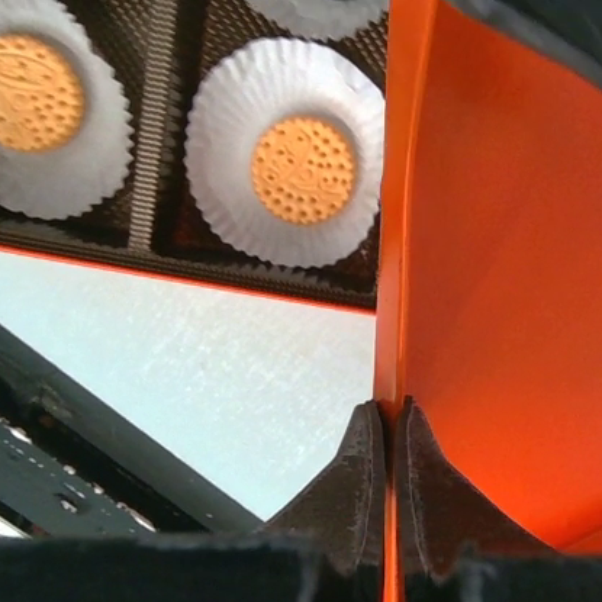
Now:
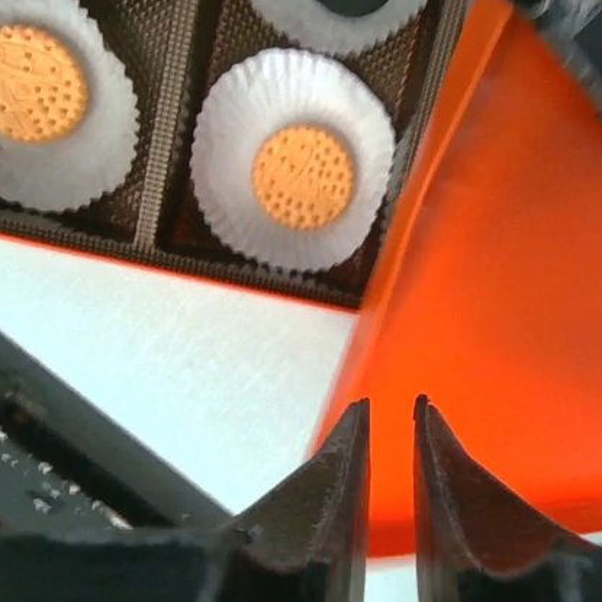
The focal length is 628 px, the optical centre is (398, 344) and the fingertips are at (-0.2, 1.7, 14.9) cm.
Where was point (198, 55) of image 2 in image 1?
[184, 52]
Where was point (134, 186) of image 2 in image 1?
[130, 189]
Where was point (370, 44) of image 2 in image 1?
[364, 26]
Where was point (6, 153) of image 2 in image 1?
[10, 163]
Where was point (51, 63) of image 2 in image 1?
[45, 70]
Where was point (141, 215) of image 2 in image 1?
[136, 219]
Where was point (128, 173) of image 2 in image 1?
[125, 176]
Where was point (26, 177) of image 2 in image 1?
[30, 186]
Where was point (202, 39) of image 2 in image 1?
[186, 35]
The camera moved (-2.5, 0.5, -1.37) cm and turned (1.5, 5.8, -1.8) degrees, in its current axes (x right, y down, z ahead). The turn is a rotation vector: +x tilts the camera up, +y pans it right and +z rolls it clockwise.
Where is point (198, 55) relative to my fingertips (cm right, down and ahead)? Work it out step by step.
Same point in image 1: (184, 52)
Lens distortion: small
Without the rotation = (184, 52) rotated by (-1.5, -5.8, 1.8) degrees = (123, 53)
Shift in x = 123 - 198 = -75 px
Pixels from centre = 123 - 398 = -275 px
Depth = (focal length * move right - pixels from centre * move ahead) / shift = (628 * (-2.5) - (-275) * (-1.37)) / (-75) = (-1570 - 376.75) / (-75) = -1946.75 / (-75) = 26.0 cm
Right of the camera ~ -8.4 cm
Down from the camera ~ -12.1 cm
Offset = (right, down, depth) - fingertips = (-8.4, -12.1, 26.0) - (-0.2, 1.7, 14.9) = (-8.2, -13.8, 11.1) cm
Would the fingertips close on that exact spot? no
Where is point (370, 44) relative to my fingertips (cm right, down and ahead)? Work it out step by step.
Same point in image 1: (364, 26)
Lens distortion: small
Without the rotation = (364, 26) rotated by (-1.5, -5.8, 1.8) degrees = (310, 42)
Shift in x = 310 - 370 = -60 px
Pixels from centre = 310 - 398 = -88 px
Depth = (focal length * move right - pixels from centre * move ahead) / shift = (628 * (-2.5) - (-88) * (-1.37)) / (-60) = (-1570 - 120.56) / (-60) = -1690.56 / (-60) = 28.2 cm
Right of the camera = (x - centre x) * depth / focal length = (370 - 398) * 28.2 / 628 = -1.3 cm
Down from the camera = (y - centre y) * depth / focal length = (44 - 344) * 28.2 / 628 = -13.5 cm
Offset = (right, down, depth) - fingertips = (-1.3, -13.5, 28.2) - (-0.2, 1.7, 14.9) = (-1.1, -15.2, 13.3) cm
Would the fingertips close on that exact spot? no
